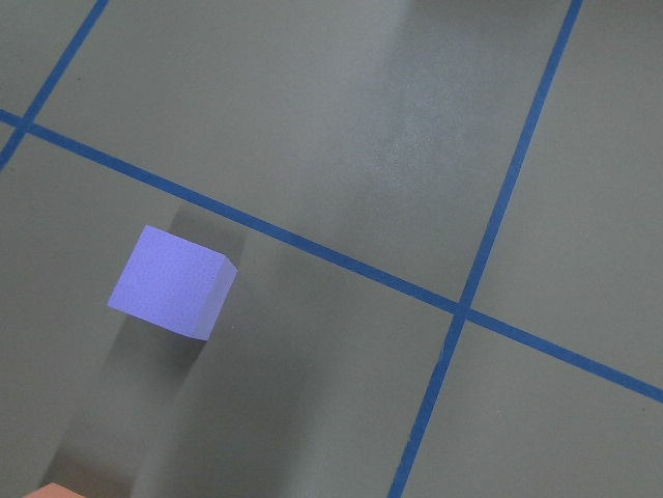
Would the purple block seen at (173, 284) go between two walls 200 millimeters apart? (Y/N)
Y
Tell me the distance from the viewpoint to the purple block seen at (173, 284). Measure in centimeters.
32.7
